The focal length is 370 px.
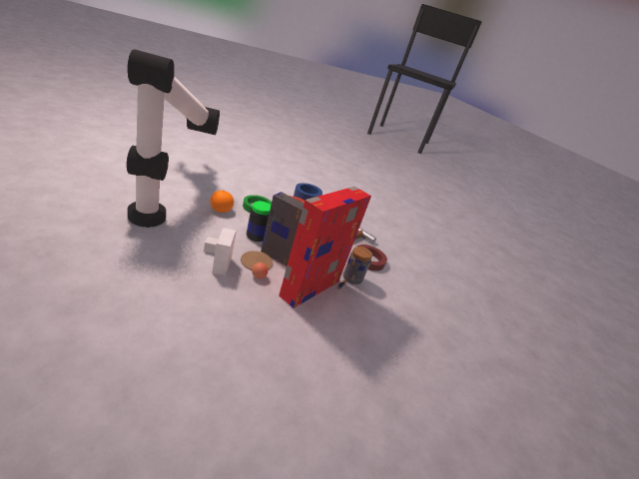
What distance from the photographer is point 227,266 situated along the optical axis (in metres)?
0.939

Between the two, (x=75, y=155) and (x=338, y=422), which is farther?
(x=75, y=155)

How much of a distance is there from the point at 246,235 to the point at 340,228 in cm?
37.8

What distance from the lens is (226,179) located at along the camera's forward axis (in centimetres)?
141.3

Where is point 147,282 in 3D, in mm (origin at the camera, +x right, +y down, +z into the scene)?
(-404, 102, 856)

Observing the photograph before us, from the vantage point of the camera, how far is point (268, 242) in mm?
1053

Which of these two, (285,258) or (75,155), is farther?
(75,155)

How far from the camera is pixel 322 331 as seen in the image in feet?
2.872

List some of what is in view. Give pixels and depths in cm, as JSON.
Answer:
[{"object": "jar", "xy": [258, 221], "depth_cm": 107.0}, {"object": "box", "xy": [224, 251], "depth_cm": 90.8}, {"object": "coaster", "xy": [256, 257], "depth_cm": 104.0}]

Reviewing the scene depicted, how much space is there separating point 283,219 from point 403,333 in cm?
44.0

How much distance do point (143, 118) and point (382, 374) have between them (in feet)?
2.727

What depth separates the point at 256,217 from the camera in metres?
1.065

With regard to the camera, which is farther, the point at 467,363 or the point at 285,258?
the point at 285,258

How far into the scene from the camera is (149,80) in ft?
2.775

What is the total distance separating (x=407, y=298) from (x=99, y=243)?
847 millimetres

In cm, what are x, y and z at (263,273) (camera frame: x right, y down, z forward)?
(-14.7, 9.0, 95.2)

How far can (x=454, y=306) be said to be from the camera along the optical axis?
43.57 inches

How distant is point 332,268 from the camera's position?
971 millimetres
